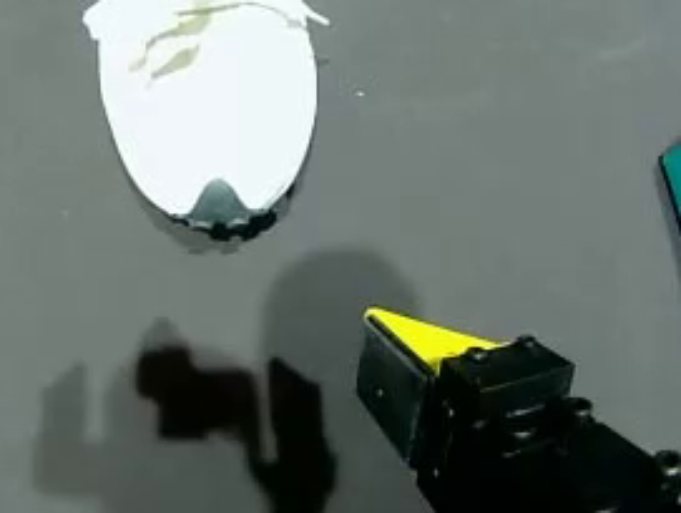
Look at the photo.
> Quick one: the spot at pixel (471, 31) nearer the lens than the spot at pixel (164, 431)? Yes or no?
no
> i need the depth for the spot at pixel (189, 8)
(in cm) Roughly is fine.
20
> How far does the camera sit from the spot at pixel (378, 476)? (in cm) Roughly is fine.
24
> Need depth of the spot at pixel (96, 368) from the camera. (in cm) Roughly is fine.
23
